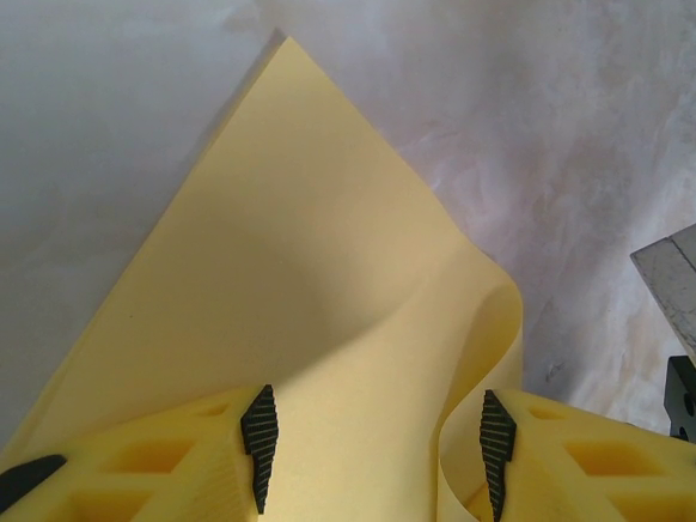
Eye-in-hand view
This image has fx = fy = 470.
Expressed in the hand's own frame, the displacement to the sheet seen at column 298, row 246 is 1.7 cm left, 2.7 cm up and 1.9 cm forward.
